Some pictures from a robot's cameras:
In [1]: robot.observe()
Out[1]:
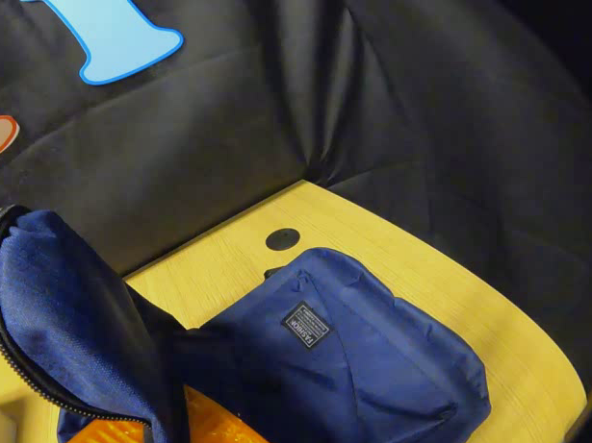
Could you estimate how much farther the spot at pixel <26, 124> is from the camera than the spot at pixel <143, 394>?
Approximately 19.3 centimetres.
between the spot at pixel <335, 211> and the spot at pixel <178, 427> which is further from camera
The spot at pixel <335, 211>.
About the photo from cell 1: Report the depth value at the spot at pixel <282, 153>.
Approximately 53.5 centimetres.
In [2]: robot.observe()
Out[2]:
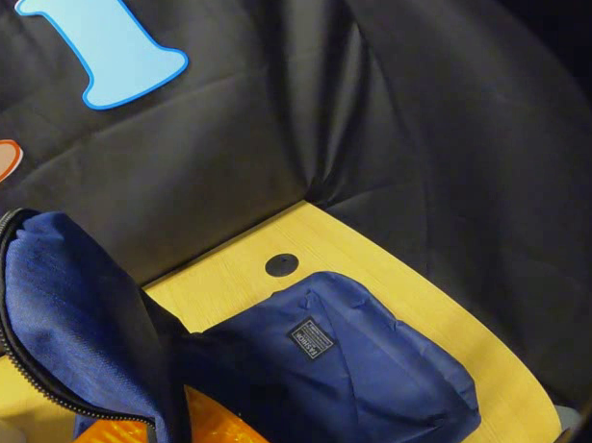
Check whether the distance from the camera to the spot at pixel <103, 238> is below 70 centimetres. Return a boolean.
True
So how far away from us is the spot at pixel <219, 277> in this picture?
Approximately 47.5 centimetres.
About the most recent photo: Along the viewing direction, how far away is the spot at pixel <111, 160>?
Approximately 35.5 centimetres.
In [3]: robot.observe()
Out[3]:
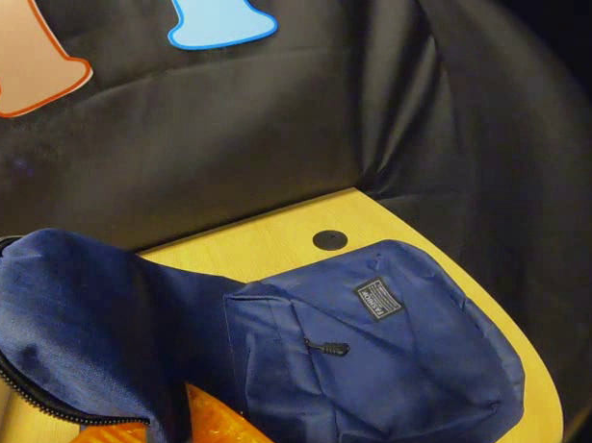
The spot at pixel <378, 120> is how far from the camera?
Approximately 51.8 centimetres.
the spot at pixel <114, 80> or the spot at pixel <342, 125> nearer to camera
The spot at pixel <114, 80>.
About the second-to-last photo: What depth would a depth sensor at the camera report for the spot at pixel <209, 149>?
Approximately 43.6 centimetres.
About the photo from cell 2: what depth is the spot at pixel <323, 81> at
Approximately 48.1 centimetres.
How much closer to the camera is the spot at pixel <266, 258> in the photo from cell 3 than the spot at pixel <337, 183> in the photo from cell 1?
18.2 centimetres.
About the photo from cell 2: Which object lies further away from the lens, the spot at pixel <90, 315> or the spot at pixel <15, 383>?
The spot at pixel <15, 383>.
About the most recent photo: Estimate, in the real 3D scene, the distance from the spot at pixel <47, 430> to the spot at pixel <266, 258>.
Approximately 39.0 centimetres.
